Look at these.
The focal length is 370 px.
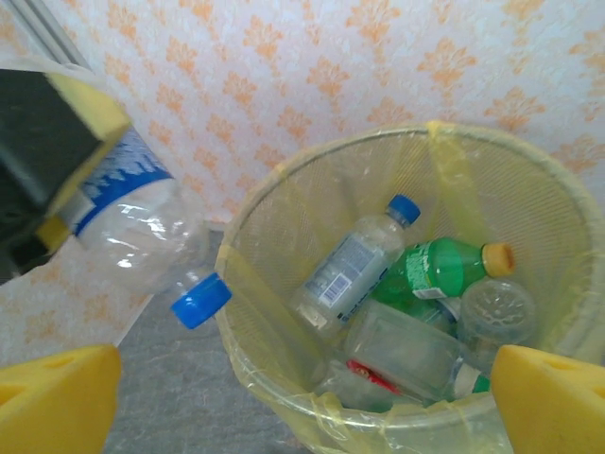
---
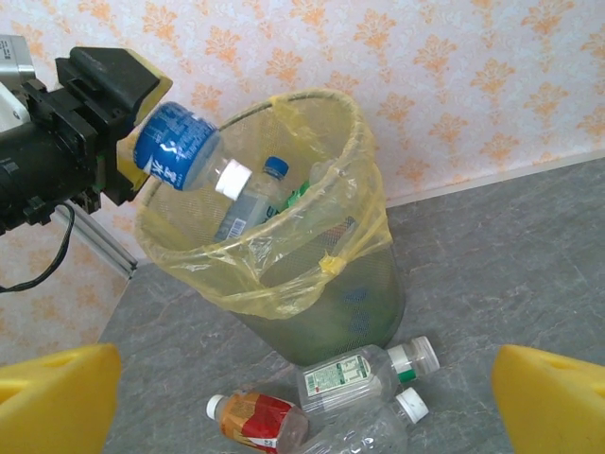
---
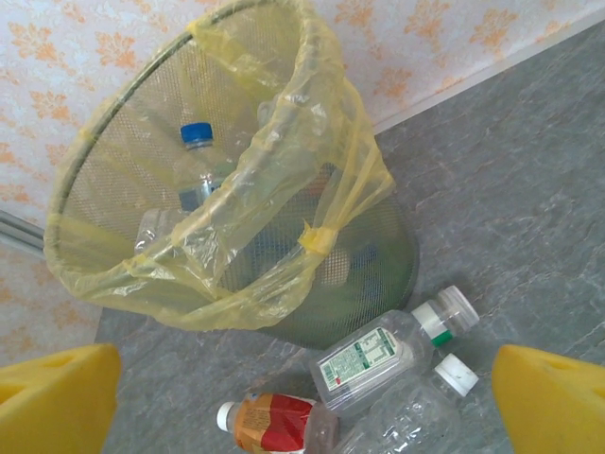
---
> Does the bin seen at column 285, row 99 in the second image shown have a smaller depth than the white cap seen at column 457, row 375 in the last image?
No.
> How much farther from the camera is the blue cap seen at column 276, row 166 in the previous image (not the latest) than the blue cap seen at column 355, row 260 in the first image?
14.8 cm.
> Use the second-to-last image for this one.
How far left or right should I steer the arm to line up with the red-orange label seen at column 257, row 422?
Left: 5.6 cm.
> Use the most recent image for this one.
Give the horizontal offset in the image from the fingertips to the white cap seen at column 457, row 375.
Right: 12.4 cm.
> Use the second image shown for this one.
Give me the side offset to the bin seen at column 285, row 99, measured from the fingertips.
Left: 2.7 cm.
